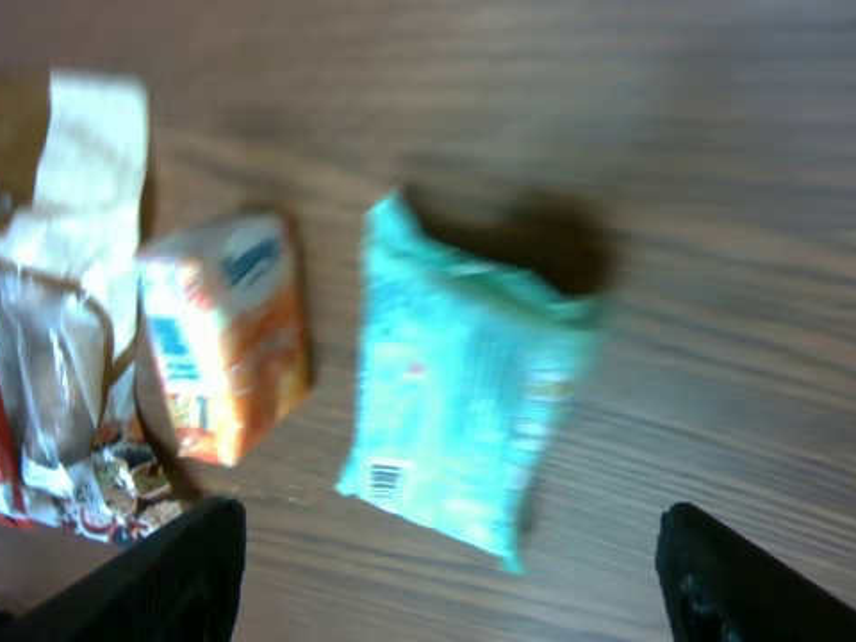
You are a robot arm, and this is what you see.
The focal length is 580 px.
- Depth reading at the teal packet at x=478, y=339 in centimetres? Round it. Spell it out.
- Seventeen centimetres.
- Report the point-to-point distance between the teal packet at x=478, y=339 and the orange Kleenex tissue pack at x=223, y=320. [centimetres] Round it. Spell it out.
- Eight centimetres.
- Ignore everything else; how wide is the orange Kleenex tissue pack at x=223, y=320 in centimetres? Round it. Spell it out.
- Five centimetres.
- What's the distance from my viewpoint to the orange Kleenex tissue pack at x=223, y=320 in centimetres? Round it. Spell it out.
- Seventeen centimetres.
